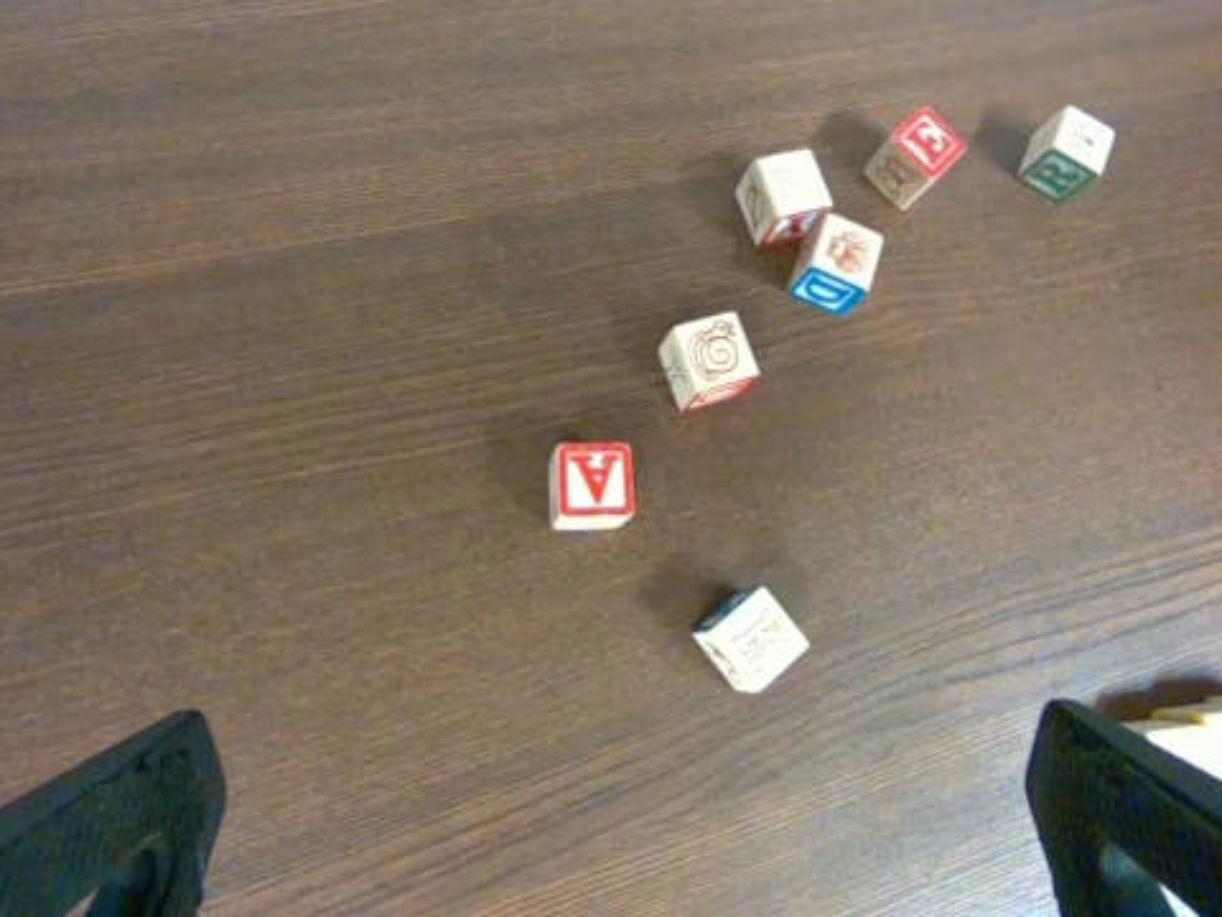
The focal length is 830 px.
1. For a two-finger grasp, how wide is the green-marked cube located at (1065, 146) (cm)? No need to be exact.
4cm
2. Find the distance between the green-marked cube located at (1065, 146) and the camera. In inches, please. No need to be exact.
17in
